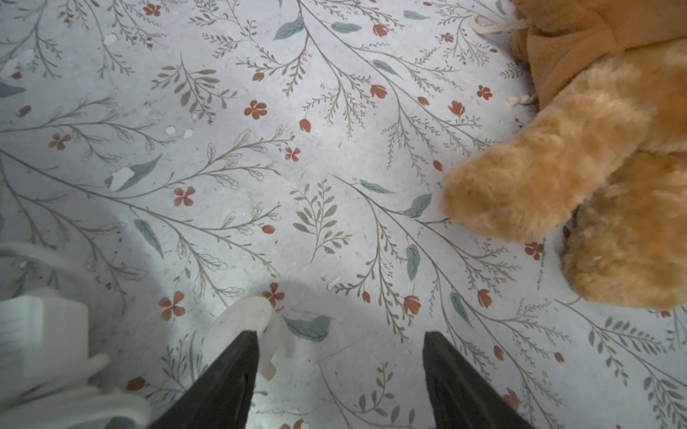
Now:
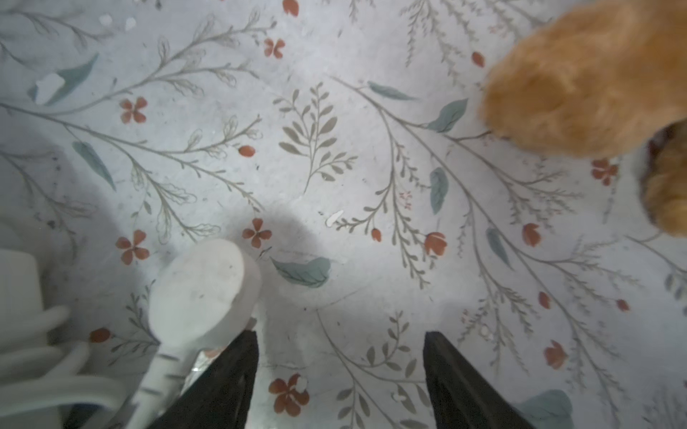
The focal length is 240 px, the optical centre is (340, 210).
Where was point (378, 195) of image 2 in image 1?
[367, 265]
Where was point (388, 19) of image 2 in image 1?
[374, 136]
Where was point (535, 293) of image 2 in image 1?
[491, 347]
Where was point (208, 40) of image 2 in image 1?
[244, 147]
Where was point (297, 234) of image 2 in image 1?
[304, 296]
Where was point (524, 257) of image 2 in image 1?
[480, 317]
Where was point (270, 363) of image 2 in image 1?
[279, 410]
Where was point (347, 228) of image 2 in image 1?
[343, 292]
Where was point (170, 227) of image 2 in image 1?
[204, 289]
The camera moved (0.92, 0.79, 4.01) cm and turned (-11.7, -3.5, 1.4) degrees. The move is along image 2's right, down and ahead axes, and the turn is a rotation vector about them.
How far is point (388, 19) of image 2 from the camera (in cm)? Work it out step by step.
Same point in image 1: (374, 136)
Lens distortion: small, but non-square pixels can throw off triangulation
Depth ≈ 14.0 cm
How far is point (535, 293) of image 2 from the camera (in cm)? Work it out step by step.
Same point in image 1: (491, 347)
Lens distortion: small, but non-square pixels can throw off triangulation
Depth ≈ 12.5 cm
